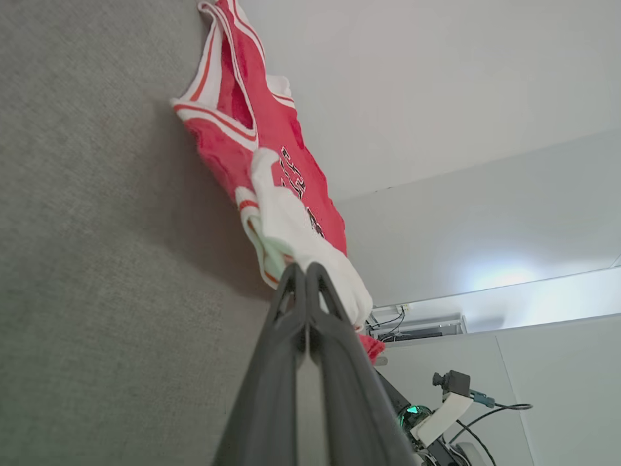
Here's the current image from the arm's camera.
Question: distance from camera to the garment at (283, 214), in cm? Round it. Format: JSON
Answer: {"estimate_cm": 15}

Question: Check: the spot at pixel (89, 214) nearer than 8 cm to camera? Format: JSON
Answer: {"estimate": false}

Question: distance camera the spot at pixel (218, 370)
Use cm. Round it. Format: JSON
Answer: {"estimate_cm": 19}

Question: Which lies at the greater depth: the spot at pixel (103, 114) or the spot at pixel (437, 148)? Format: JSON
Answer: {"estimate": "spot at pixel (437, 148)"}

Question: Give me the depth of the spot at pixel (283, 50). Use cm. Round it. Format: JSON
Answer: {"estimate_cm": 54}

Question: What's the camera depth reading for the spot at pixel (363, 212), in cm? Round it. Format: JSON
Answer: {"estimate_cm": 91}

